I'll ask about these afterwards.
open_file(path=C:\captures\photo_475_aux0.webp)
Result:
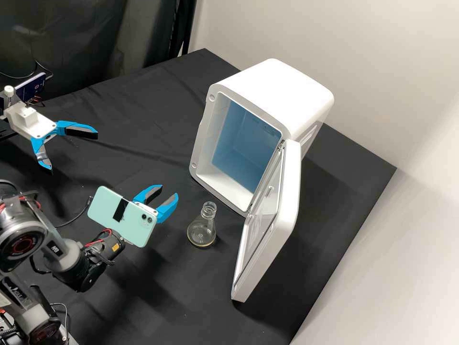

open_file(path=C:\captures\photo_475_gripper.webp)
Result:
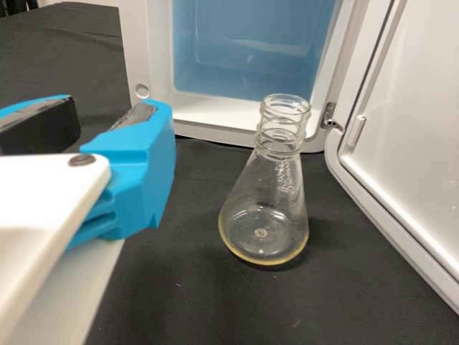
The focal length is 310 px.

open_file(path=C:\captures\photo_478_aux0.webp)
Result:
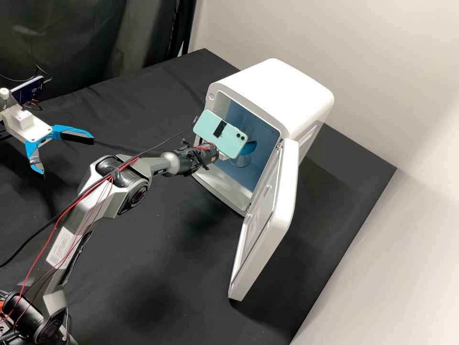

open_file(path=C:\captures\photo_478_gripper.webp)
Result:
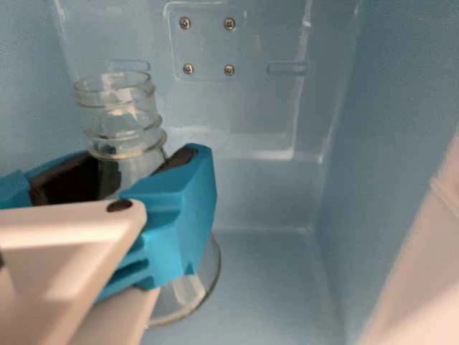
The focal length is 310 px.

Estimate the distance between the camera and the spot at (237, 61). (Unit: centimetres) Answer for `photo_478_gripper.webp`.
19.7 cm
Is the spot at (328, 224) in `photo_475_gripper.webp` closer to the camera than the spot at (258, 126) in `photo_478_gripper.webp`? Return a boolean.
false
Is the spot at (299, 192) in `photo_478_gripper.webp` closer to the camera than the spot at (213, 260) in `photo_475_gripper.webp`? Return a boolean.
true
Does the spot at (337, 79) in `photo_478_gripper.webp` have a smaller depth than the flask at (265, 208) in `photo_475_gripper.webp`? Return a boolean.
true
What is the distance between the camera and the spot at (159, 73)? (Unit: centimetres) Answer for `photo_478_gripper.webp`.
20.4 cm
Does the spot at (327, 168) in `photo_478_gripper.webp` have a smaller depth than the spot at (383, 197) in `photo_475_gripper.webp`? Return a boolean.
true
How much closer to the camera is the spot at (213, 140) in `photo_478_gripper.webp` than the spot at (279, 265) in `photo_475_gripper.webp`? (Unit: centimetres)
5.3 cm
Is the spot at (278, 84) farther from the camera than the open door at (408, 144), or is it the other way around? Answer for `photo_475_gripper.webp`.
the spot at (278, 84)
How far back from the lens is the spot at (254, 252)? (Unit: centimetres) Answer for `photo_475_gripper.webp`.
26.7 cm
